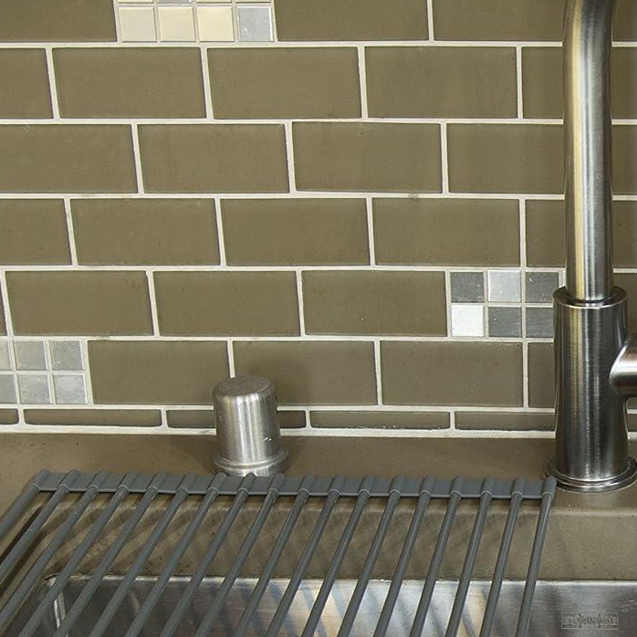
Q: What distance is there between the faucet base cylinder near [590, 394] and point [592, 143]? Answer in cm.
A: 16.5 centimeters.
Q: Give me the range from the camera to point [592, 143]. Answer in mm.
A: 1616 millimeters.
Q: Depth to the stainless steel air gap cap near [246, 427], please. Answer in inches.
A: 68.4 inches.
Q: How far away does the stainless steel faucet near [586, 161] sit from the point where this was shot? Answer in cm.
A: 161.9 centimeters.
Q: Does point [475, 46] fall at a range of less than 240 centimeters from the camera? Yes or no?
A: Yes.
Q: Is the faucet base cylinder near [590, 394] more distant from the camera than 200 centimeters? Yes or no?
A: No.
